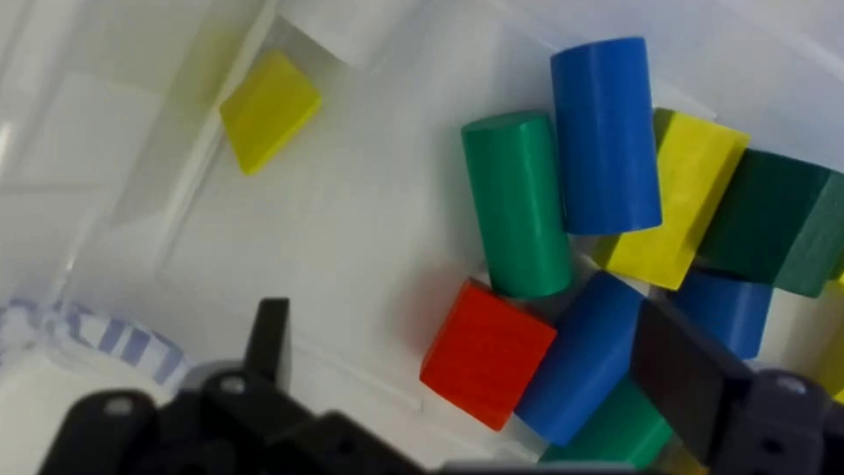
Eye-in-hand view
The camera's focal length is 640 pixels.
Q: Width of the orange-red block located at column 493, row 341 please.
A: 3.6 cm
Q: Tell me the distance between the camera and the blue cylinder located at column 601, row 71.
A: 19.9 cm
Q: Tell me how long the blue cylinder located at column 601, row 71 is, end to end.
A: 6.0 cm
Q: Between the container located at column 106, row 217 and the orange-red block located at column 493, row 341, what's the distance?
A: 14.9 cm
